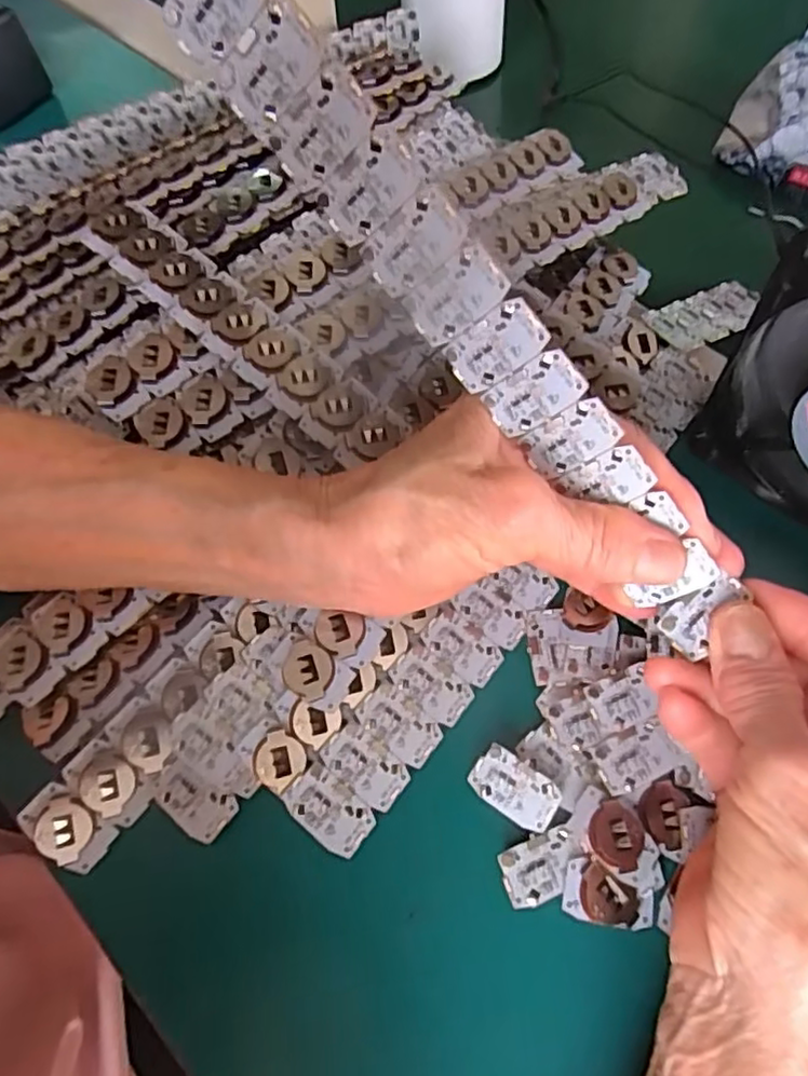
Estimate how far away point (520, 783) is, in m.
0.236
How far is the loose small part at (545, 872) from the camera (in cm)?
22.9
